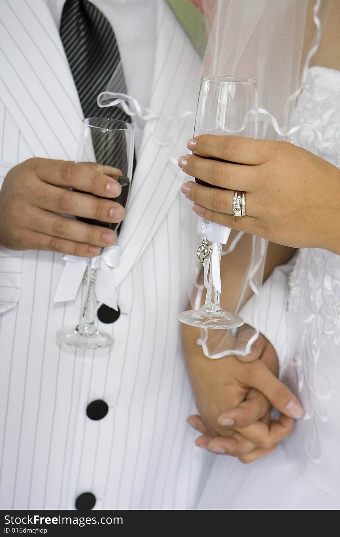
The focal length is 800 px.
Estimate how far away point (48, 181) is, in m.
0.818
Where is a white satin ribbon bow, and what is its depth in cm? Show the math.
Pixel: (216, 239)
Edges: (212, 221), (219, 292)
Span in the image = sqrt((219 - 212)^2 + (292 - 221)^2) = 71 px
Real span: about 6.6 cm
Distance from the camera = focal length * real span / span in the image = 800 * 6.6 / 71 = 74.4 cm
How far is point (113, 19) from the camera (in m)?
0.914
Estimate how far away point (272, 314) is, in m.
0.947
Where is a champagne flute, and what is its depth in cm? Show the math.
Pixel: (221, 119)
Edges: (209, 327), (230, 78)
Span in the image = sqrt((230 - 209)^2 + (327 - 78)^2) = 250 px
Real span: about 22.1 cm
Distance from the camera = focal length * real span / span in the image = 800 * 22.1 / 250 = 70.7 cm
